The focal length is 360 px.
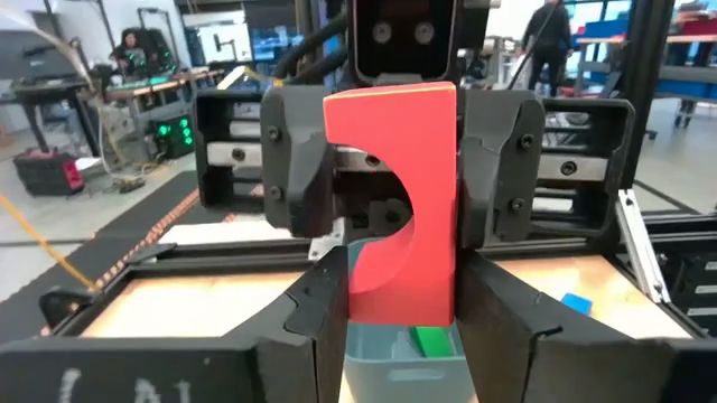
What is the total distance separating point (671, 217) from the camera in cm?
58.8

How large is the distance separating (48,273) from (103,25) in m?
3.552

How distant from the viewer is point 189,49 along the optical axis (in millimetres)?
5075

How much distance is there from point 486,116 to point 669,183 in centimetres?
317.9

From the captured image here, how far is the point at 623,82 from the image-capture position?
1.478 ft

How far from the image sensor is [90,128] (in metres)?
3.922

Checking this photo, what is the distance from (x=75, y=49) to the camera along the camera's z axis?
3789mm

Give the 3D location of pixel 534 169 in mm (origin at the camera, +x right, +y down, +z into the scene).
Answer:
(63, -13, 131)

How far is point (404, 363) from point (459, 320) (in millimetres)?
228

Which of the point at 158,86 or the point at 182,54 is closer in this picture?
the point at 158,86

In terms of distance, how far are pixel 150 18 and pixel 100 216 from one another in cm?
312.6

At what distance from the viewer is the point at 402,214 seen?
157 millimetres

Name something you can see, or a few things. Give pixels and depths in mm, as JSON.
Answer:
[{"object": "block", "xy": [434, 202], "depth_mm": 90}]

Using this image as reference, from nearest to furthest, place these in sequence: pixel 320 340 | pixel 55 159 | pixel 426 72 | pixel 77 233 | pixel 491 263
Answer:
pixel 320 340 < pixel 491 263 < pixel 426 72 < pixel 77 233 < pixel 55 159

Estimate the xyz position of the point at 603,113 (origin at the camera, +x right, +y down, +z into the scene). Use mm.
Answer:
(93, -35, 138)

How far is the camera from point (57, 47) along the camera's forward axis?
12.023 ft

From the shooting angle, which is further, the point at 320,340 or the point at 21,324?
the point at 21,324

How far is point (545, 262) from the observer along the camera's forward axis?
1.769 ft
